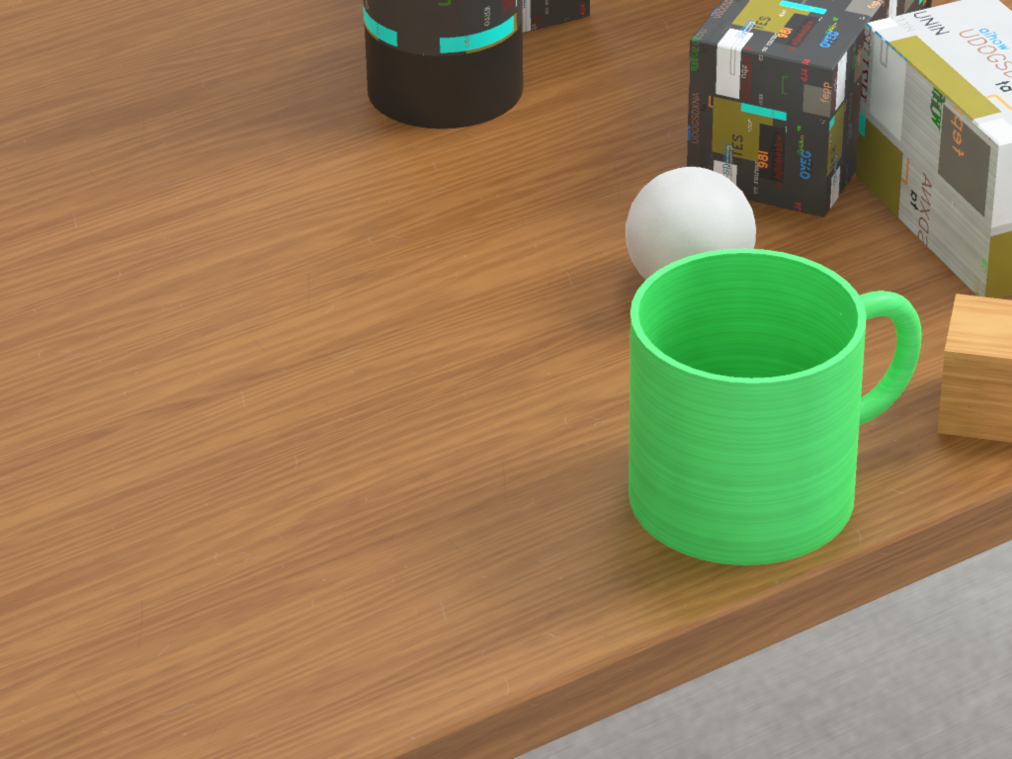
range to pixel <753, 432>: 1.16 metres.
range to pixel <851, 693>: 2.14 metres.
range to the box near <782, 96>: 1.37 metres.
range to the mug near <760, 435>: 1.17 metres.
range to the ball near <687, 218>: 1.31 metres.
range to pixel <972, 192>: 1.33 metres.
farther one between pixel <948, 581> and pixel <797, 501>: Pixel <948, 581>.
